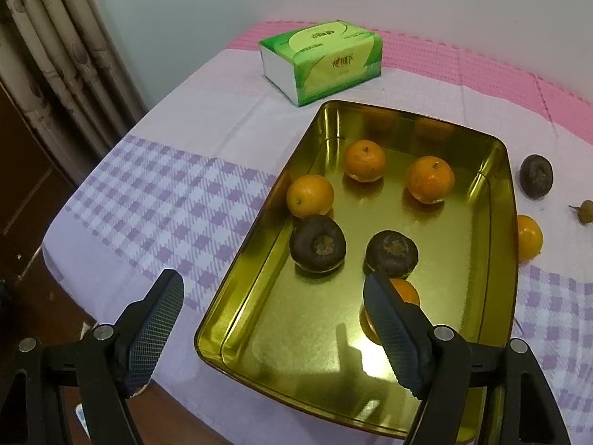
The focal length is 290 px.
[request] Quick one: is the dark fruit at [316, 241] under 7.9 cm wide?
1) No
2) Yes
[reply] 2
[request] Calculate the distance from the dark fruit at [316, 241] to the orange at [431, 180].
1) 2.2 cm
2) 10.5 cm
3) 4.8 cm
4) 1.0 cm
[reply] 2
